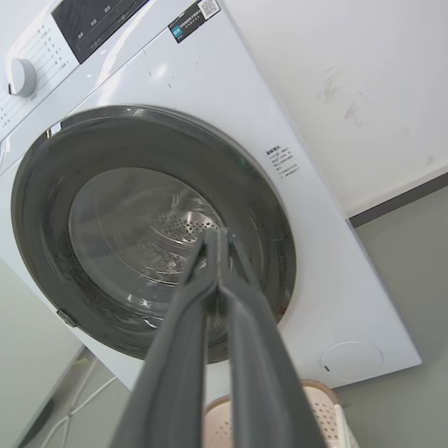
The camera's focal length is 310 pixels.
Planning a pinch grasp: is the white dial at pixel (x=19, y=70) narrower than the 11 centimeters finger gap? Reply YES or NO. YES
